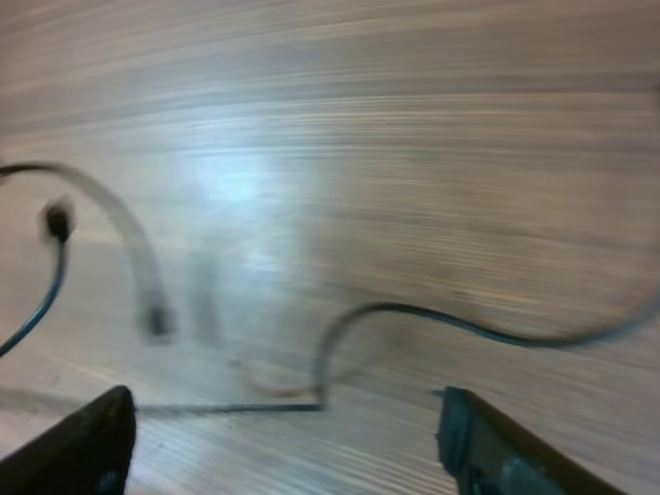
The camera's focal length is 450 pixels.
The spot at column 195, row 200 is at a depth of 42.5 cm.
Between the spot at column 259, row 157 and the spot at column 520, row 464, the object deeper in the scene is the spot at column 259, row 157.
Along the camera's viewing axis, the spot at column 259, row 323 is 38.9 cm out.
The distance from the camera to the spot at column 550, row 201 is 31.2 cm.
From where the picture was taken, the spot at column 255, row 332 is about 39.1 cm away.
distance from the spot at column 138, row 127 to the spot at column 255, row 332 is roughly 25.7 cm
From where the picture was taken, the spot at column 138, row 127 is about 46.1 cm away.
